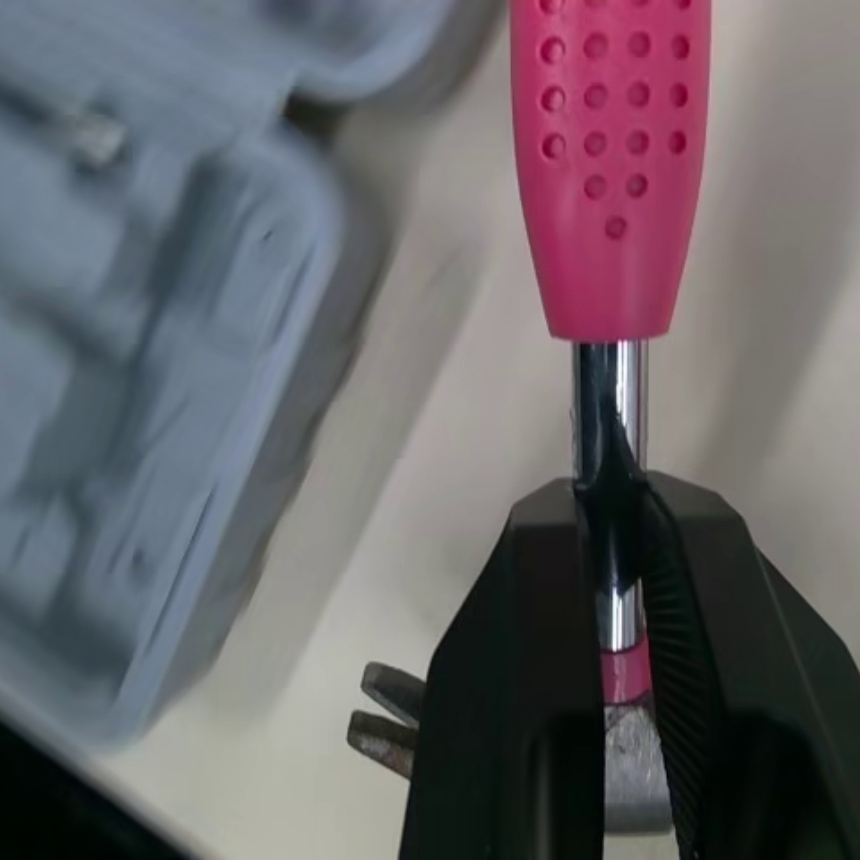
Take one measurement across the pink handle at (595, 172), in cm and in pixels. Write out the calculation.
Actual size ≈ 2.1 cm
Opposite edges: (518, 172), (701, 172)
Apparent size = 701 - 518 = 183 px
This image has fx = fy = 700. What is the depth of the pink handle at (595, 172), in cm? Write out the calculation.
Distance = focal length · actual size / apparent size = 700 · 2.1 / 183 = 8.0 cm
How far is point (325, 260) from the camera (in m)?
0.111
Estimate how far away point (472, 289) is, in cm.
12.2
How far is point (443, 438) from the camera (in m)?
0.128
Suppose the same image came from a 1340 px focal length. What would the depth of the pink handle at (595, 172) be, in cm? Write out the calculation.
Distance = focal length · actual size / apparent size = 1340 · 2.1 / 183 = 15.4 cm
